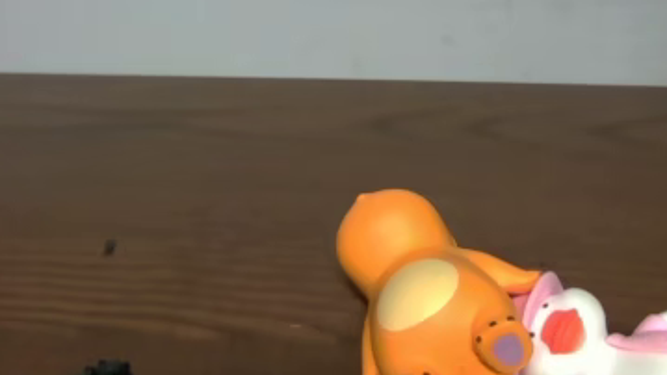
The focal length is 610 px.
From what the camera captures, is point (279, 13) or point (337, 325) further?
point (279, 13)

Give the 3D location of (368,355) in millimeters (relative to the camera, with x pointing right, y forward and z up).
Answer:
(17, 284, -79)

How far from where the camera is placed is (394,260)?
0.30 m

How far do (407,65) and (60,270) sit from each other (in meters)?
0.36

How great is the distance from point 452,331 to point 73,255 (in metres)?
0.26

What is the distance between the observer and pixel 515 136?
0.50 m

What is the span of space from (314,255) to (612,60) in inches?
14.97

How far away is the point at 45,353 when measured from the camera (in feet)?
1.09

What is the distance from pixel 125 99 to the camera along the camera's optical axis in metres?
0.60

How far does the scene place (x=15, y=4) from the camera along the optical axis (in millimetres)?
624

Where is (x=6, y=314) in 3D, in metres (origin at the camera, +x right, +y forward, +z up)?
(-0.179, 0.360, -0.070)

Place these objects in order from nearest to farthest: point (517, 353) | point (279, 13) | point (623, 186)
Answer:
1. point (517, 353)
2. point (623, 186)
3. point (279, 13)

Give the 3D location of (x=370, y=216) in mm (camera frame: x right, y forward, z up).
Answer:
(20, 315, -15)

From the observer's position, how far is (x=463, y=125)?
0.52 metres

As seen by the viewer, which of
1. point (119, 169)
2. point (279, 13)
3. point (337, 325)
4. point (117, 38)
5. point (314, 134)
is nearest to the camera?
point (337, 325)

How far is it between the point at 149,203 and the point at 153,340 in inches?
5.35

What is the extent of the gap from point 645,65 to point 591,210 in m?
0.25

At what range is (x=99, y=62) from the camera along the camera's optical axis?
64.6cm

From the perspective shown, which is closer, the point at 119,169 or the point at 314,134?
the point at 119,169

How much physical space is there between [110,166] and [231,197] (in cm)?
11.2

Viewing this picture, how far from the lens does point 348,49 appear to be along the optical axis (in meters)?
0.60

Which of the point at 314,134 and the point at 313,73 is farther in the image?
the point at 313,73

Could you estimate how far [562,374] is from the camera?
0.25 metres
